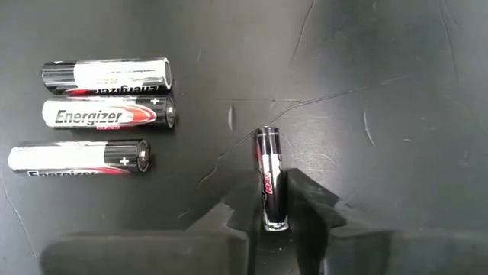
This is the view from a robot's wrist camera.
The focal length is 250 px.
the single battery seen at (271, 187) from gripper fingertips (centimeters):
1
